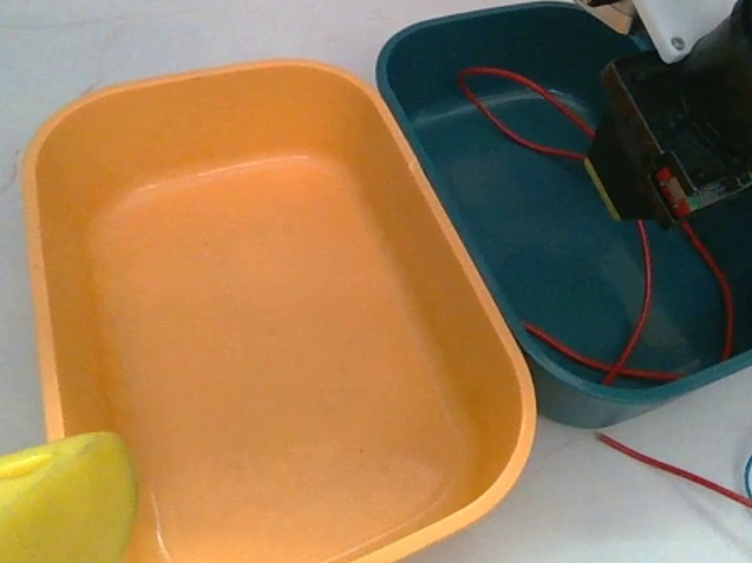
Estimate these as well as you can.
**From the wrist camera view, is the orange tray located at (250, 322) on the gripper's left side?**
Yes

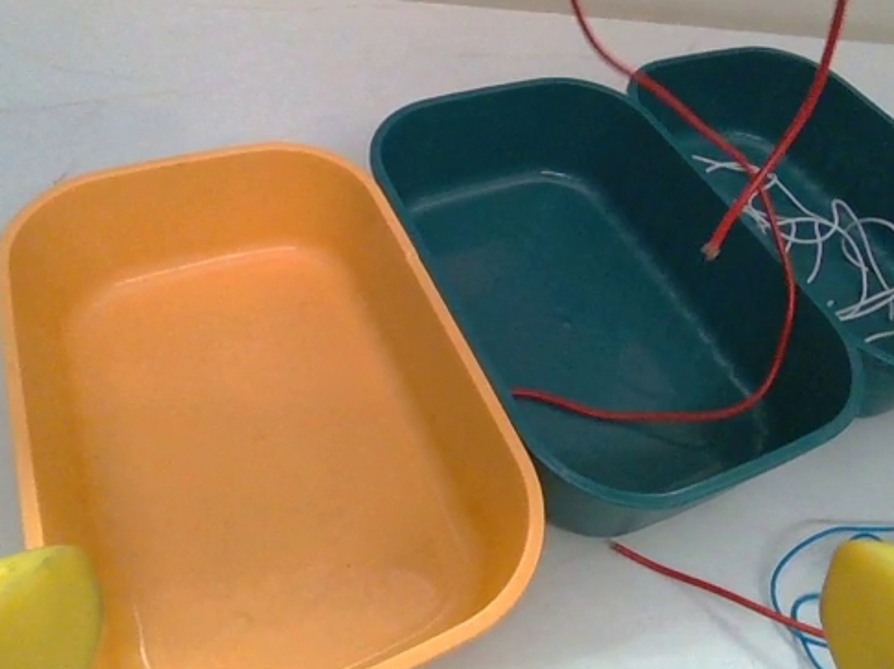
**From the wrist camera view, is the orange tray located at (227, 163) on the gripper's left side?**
Yes

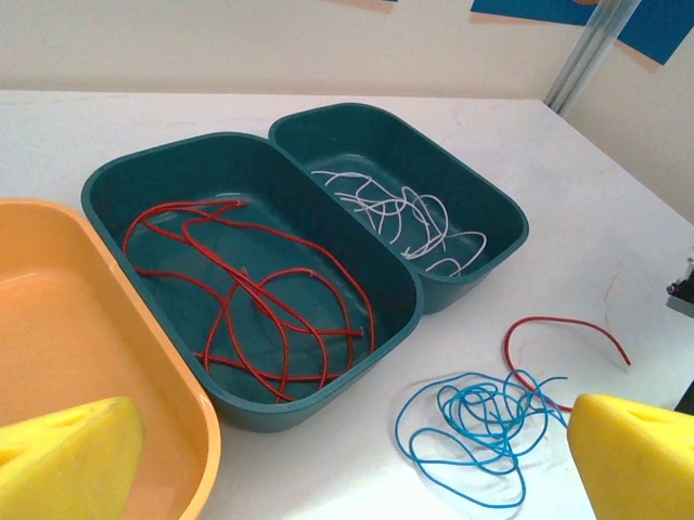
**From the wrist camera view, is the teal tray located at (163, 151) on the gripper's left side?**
Yes

